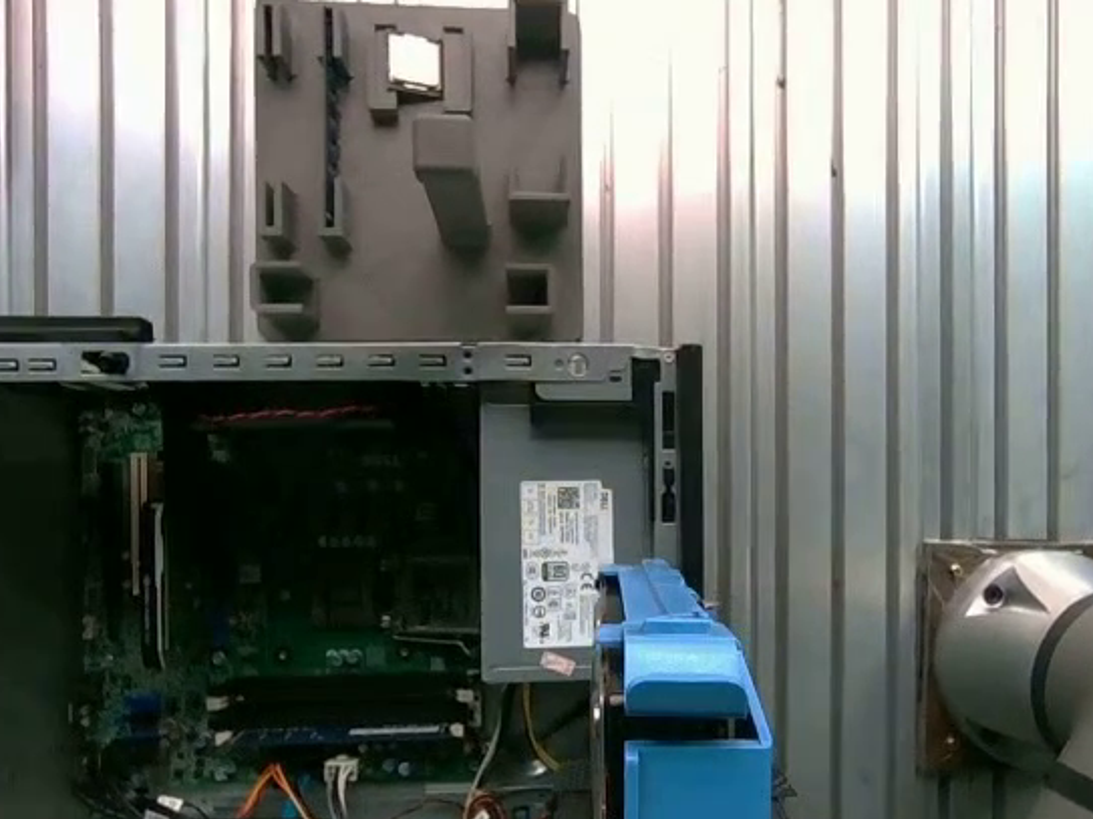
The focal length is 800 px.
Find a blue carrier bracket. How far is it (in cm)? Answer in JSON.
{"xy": [699, 793], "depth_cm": 10.9}
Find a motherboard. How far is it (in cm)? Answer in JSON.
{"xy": [282, 552], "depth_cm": 49.5}
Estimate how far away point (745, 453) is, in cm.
54.3
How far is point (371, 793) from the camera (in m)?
0.496
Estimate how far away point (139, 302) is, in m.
0.504
